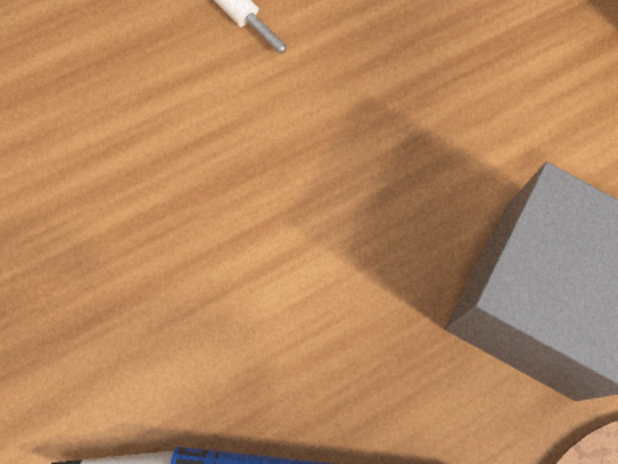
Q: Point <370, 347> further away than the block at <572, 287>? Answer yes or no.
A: Yes.
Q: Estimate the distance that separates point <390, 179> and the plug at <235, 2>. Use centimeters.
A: 8.1 cm.
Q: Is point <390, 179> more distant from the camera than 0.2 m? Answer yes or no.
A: Yes.
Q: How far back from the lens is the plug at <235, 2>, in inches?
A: 11.5 in.
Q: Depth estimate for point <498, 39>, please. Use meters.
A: 0.303 m.
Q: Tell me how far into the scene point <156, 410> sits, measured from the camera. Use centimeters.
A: 26.9 cm.
